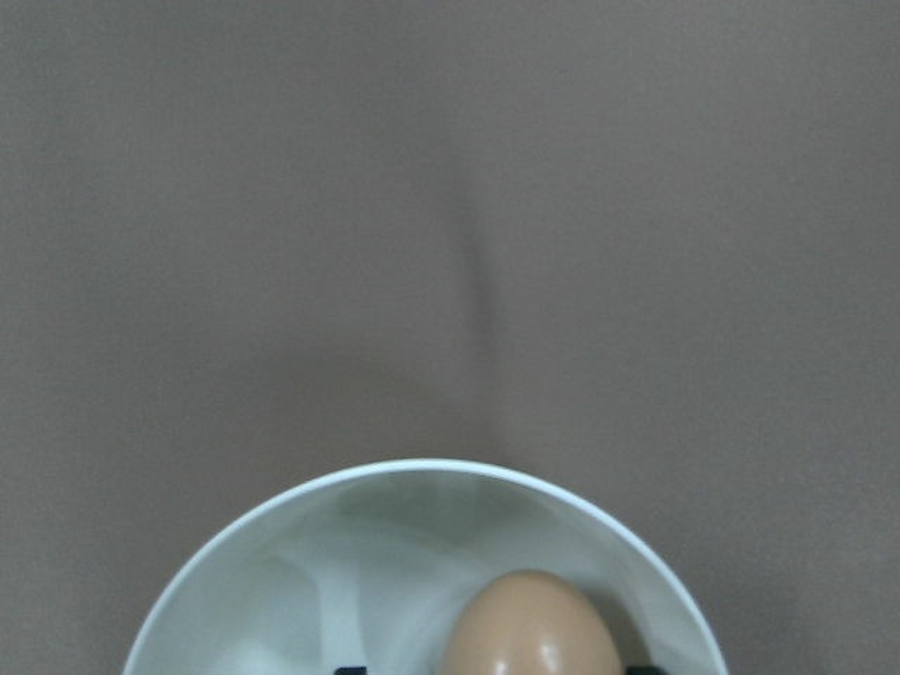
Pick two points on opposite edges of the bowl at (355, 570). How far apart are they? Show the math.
True span ≈ 9.6 cm
Opposite edges: (183, 567), (667, 567)
Span in the image = 667 - 183 = 484 px
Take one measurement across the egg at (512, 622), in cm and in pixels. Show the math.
True span ≈ 3.3 cm
Opposite edges: (456, 622), (603, 622)
Span in the image = 603 - 456 = 147 px
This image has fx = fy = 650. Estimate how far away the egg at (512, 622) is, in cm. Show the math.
Distance = focal length × true span / span in the image = 650 × 3.3 / 147 = 14.6 cm
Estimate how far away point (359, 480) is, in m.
0.153
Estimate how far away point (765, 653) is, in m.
0.173
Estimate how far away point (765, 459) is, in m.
0.172
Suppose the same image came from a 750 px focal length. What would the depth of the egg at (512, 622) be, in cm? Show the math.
Distance = focal length × true span / span in the image = 750 × 3.3 / 147 = 16.8 cm
